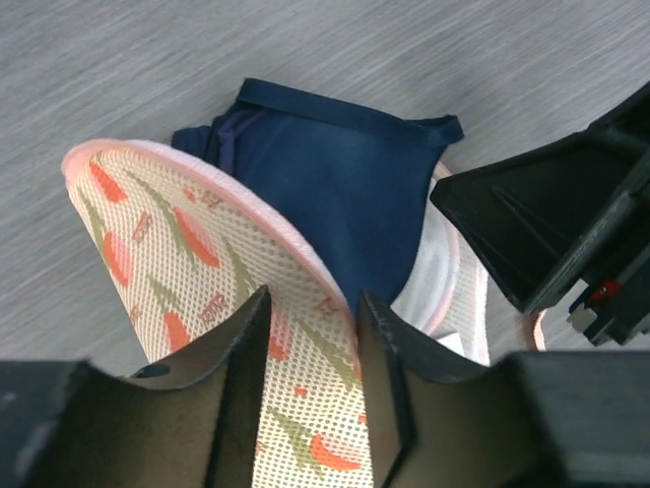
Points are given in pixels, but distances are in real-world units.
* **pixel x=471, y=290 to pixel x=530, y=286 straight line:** 4.1 inches.
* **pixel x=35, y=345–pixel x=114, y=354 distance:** 1.8 inches.
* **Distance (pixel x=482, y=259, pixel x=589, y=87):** 7.6 inches.
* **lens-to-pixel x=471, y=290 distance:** 9.8 inches.
